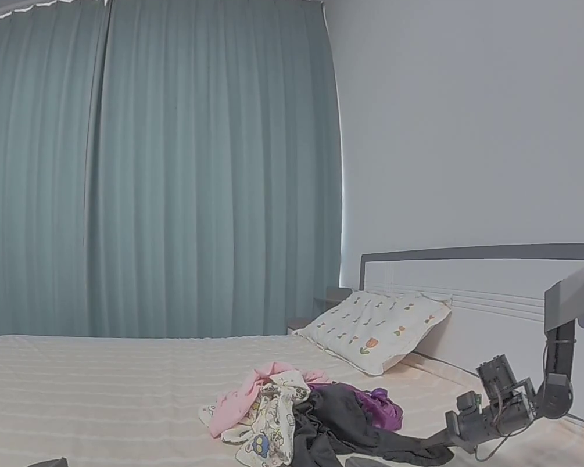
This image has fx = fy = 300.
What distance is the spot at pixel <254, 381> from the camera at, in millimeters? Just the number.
576
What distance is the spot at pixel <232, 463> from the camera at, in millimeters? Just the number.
415
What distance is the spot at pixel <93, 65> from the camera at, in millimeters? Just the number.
1722
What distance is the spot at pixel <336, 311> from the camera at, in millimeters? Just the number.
1573
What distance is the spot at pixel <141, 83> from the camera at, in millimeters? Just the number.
1818
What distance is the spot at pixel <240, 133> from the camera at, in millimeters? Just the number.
1980
